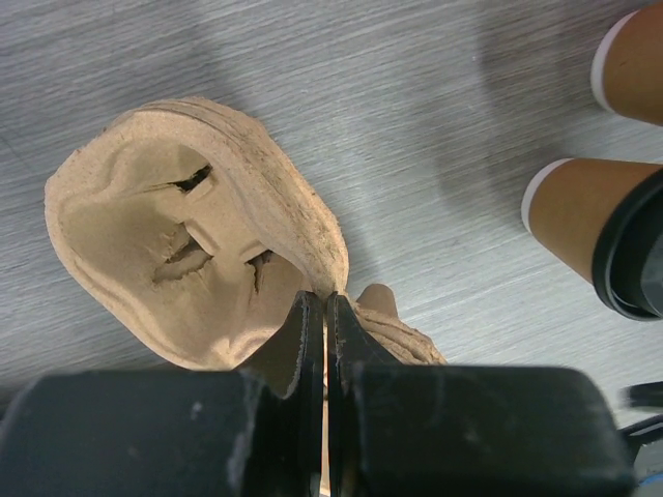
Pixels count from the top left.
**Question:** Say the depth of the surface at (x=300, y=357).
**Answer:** 0.085 m.

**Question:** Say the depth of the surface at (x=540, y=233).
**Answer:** 0.270 m.

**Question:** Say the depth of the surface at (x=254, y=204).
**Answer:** 0.137 m.

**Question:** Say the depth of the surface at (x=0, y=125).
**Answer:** 0.209 m.

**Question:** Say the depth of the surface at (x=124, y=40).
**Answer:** 0.205 m.

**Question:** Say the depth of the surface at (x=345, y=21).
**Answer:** 0.220 m.

